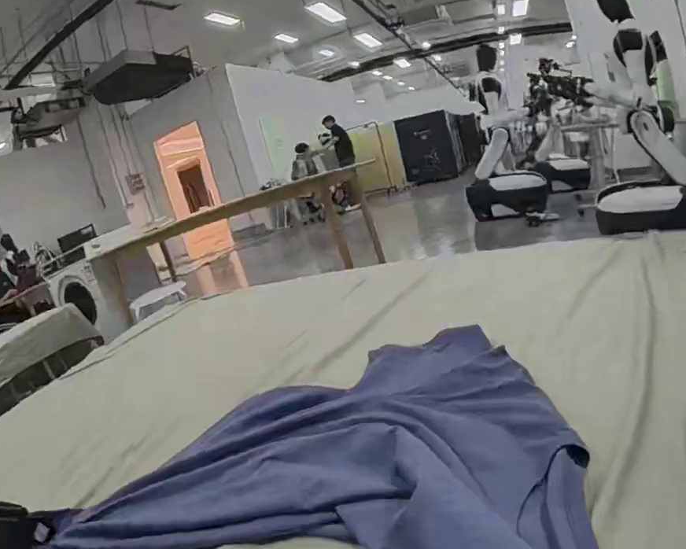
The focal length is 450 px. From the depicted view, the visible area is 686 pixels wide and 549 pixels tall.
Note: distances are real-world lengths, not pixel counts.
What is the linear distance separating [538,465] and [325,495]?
189 mm

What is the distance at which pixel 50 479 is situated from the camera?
21.37 inches

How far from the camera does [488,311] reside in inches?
27.62

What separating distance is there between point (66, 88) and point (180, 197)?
2881mm

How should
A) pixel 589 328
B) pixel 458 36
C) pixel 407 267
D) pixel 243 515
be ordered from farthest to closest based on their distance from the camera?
pixel 458 36 → pixel 407 267 → pixel 589 328 → pixel 243 515

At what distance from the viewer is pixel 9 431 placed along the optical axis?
826 mm

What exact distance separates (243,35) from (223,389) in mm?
8645

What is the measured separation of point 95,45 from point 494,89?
6.825 m

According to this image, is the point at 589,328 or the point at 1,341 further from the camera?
the point at 1,341

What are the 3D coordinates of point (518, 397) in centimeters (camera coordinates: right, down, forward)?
(18.0, 12.2, 41.9)

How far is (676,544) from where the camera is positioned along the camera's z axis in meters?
0.208

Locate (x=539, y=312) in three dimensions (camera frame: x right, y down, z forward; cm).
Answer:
(30.3, 5.1, 64.6)

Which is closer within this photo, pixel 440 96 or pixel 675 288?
pixel 675 288

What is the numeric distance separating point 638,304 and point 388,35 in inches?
335.64

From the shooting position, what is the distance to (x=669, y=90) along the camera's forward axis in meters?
2.496

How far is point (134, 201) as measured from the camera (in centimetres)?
766.1

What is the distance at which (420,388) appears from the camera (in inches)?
19.50

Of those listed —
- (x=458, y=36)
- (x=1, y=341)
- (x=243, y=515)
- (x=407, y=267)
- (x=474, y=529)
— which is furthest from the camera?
(x=458, y=36)

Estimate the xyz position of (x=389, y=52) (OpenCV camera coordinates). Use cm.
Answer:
(78.3, -425.6, 791.2)

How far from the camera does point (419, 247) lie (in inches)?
145.72

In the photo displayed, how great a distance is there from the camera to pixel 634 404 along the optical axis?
36.9 cm

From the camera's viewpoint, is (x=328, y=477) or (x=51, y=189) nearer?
(x=328, y=477)

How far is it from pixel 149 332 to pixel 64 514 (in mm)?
884
